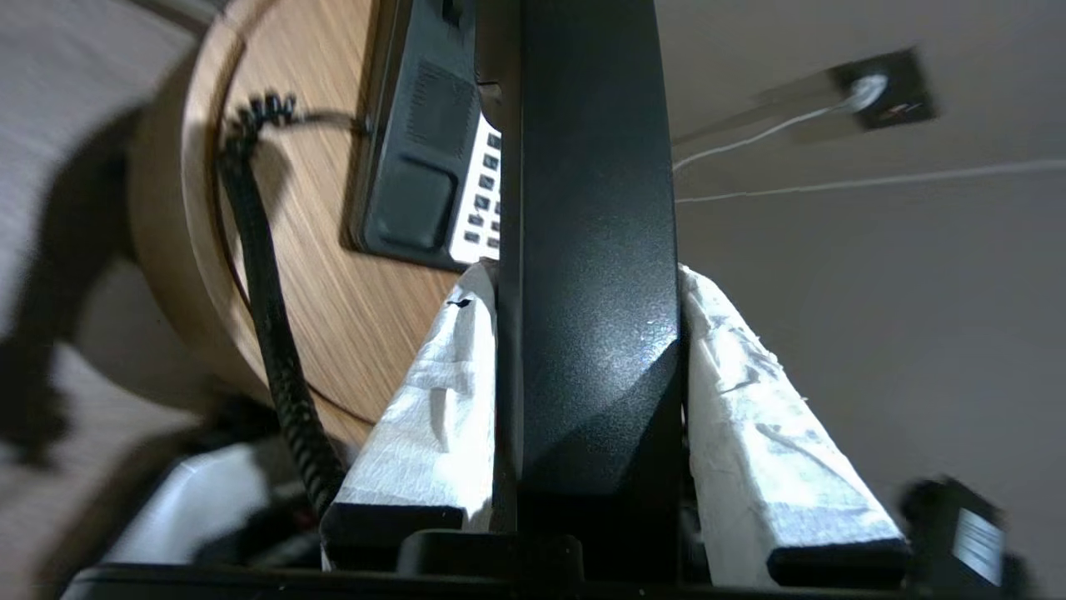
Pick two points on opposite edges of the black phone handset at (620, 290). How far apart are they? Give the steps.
True size ≈ 2.9 cm
Opposite edges: (521, 290), (676, 290)
Size in the image = 676 - 521 = 155 px
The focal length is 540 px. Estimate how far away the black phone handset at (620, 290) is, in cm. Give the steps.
Distance from the camera = focal length × true size / size in the image = 540 × 2.9 / 155 = 10.1 cm
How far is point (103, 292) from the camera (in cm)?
75.0
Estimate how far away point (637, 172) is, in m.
0.10
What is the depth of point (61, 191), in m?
0.71
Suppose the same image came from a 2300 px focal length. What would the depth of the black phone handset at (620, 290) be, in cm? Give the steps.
Distance from the camera = focal length × true size / size in the image = 2300 × 2.9 / 155 = 43.0 cm
